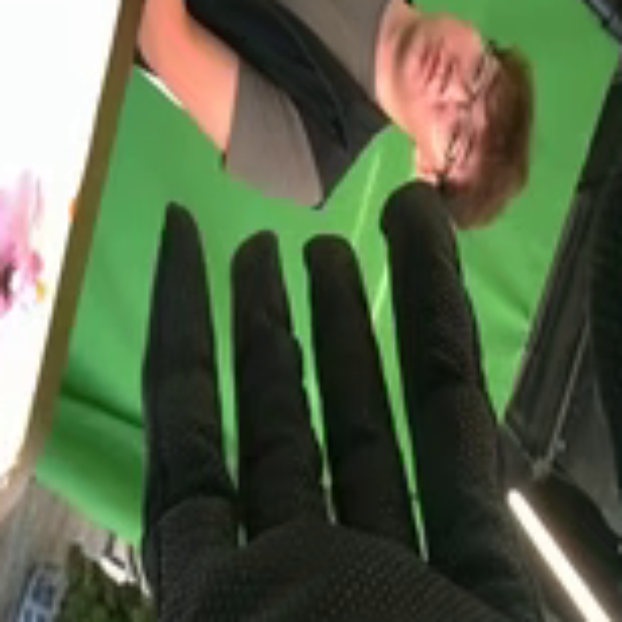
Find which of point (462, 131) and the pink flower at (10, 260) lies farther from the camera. point (462, 131)
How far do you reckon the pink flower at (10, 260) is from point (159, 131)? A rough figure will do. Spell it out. one thousand one hundred thirteen millimetres
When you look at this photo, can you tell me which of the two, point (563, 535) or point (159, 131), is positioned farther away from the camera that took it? point (563, 535)
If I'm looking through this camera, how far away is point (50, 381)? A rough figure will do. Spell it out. four hundred twenty-nine millimetres
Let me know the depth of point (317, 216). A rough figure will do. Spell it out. one thousand three hundred ninety-six millimetres
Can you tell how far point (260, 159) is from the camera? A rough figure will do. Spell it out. eight hundred twenty-seven millimetres
